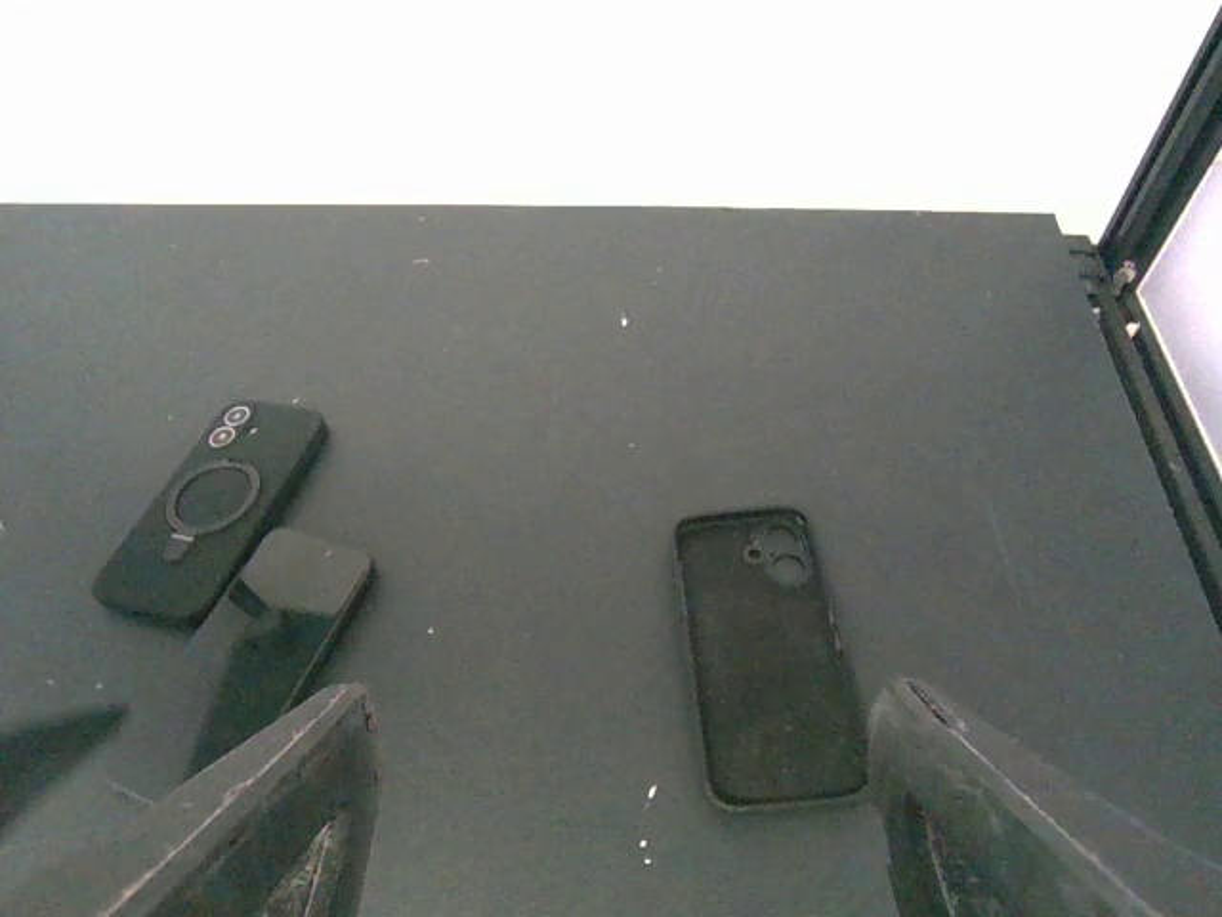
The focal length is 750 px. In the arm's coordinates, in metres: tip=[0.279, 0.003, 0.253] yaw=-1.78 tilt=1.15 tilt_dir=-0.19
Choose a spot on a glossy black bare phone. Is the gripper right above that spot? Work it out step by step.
Glossy black bare phone: at (249, 667)
Spot straight below the gripper: below the image
Gap right in the image ≈ -0.201 m
Gap up in the image ≈ 0.123 m
Image right, in the arm's axes = (cos(yaw), sin(yaw)) = (cos(-1.78), sin(-1.78)) = (-0.208, -0.978)
Image up, in the arm's axes = (-sin(yaw), cos(yaw)) = (0.978, -0.208)
Move = gap right × image right + gap up × image up = -0.201 × (-0.208, -0.978) + 0.123 × (0.978, -0.208) = (0.162, 0.171) m
New position = tip + move = (0.279, 0.003) + (0.162, 0.171) = (0.441, 0.174) m
Length of the move = √(0.162² + 0.171²) = 0.236 m
Lined up (within 0.02 m)? 0.236 ≥ 0.02, so no
